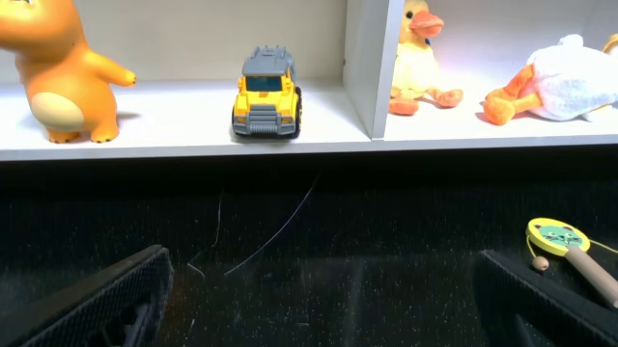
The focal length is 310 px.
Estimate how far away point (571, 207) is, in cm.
37.5
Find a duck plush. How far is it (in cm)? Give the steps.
Pixel: (563, 88)
Edge pixels: (549, 47), (552, 119)
Span in the image = sqrt((552 - 549)^2 + (119 - 47)^2) = 72 px
Physical span ≈ 7.6 cm
Depth = focal length * physical span / span in the image = 310 * 7.6 / 72 = 32.7 cm
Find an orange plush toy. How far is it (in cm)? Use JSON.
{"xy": [68, 73], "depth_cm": 26.2}
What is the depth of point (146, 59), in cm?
43.8
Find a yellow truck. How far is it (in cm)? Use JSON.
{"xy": [266, 112], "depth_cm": 27.0}
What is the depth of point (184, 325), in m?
0.243
